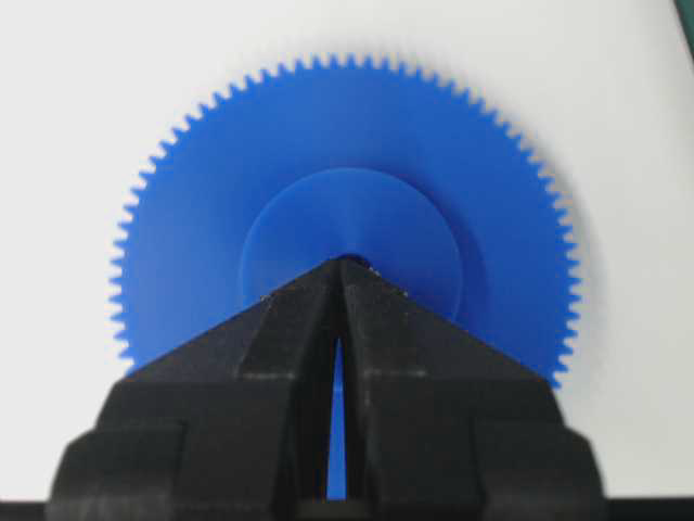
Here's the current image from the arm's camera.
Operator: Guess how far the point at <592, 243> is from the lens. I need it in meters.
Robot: 0.161 m.
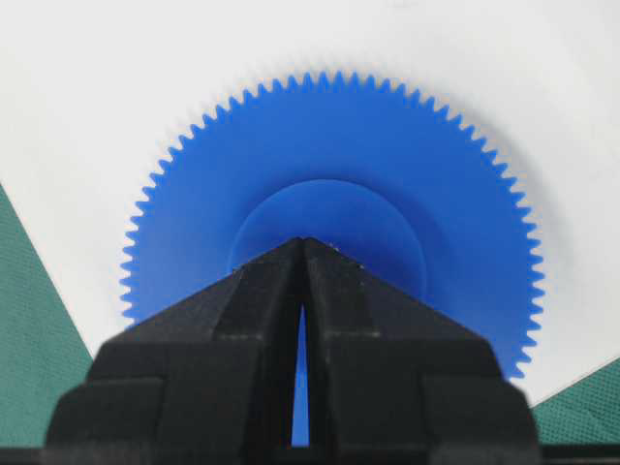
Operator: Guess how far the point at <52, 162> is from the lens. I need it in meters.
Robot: 0.188 m.
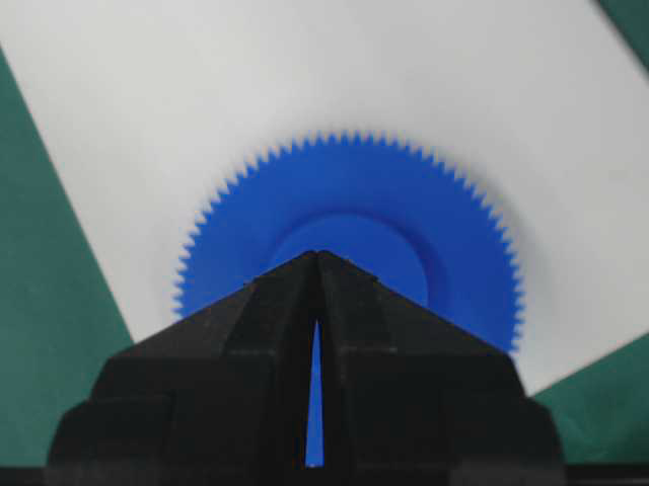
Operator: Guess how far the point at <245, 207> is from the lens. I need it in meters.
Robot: 0.235 m.
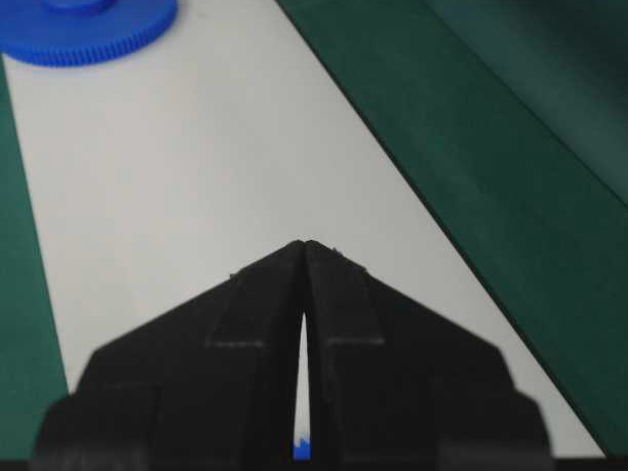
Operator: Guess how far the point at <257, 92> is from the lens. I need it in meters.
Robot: 0.403 m.
